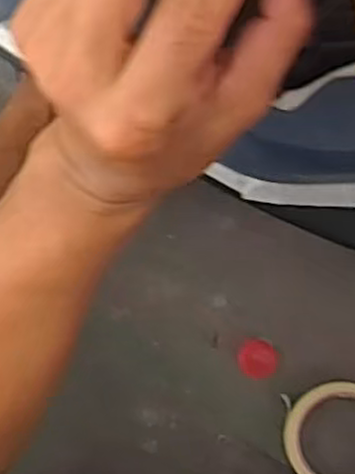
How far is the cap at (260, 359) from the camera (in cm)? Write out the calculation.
Opposite edges: (237, 359), (279, 359)
Physical size ~ 4.0 cm
Size in pixels = 279 - 237 = 42 px
Focal length ~ 750 px
Depth = focal length * physical size / size in pixels = 750 * 4.0 / 42 = 71.4 cm
